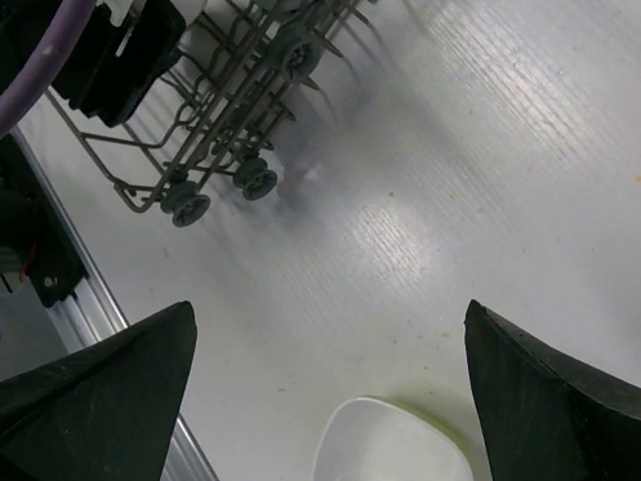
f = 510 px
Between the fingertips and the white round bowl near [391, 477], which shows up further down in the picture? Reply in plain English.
The white round bowl near [391, 477] is further down in the picture.
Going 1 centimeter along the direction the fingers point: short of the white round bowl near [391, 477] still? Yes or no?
Yes
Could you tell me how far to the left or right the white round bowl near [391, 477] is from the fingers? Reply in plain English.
Laterally, the white round bowl near [391, 477] lies away from the gripper tips by 0.038 meters to the right.
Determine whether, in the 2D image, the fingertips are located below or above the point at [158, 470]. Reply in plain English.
In the 2D image, the fingertips are above the point at [158, 470].
